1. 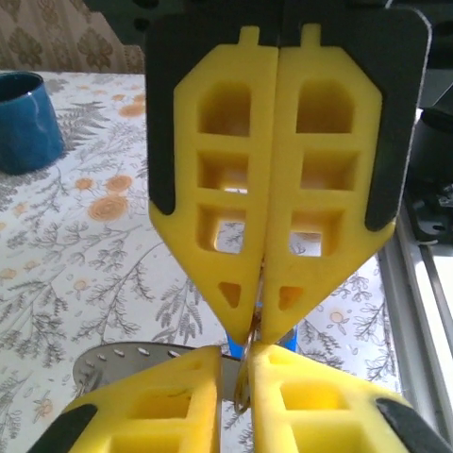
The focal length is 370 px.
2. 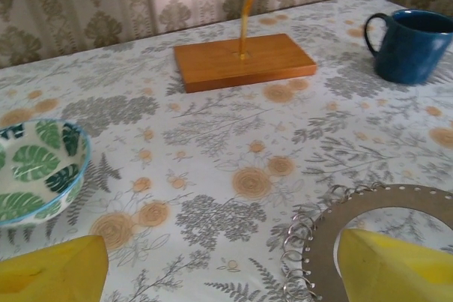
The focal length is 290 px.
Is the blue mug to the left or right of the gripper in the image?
right

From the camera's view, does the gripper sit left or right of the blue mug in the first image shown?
right

